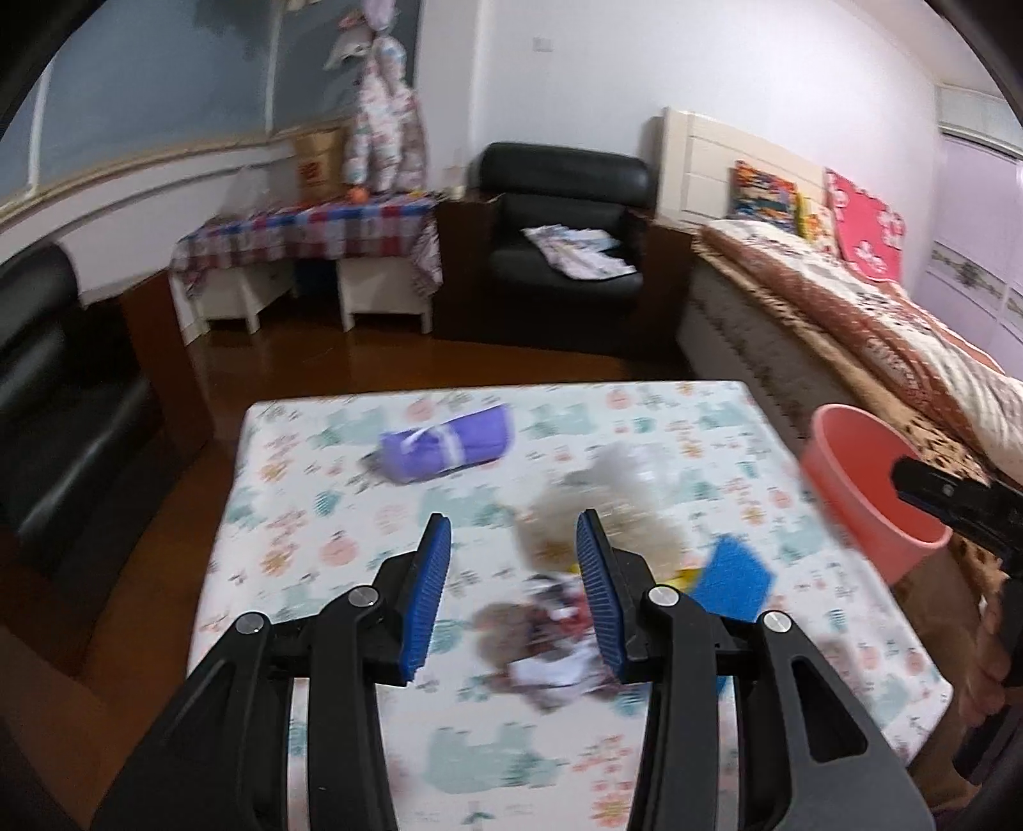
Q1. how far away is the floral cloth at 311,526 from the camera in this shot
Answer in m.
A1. 0.240 m

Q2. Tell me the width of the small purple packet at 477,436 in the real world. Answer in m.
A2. 0.035 m

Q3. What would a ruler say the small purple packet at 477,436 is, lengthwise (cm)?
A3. 10.4 cm

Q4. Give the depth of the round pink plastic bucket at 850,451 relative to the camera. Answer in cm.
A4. 36.6 cm

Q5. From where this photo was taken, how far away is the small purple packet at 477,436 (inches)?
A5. 11.5 in

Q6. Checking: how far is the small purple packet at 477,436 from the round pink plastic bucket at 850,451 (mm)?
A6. 466 mm

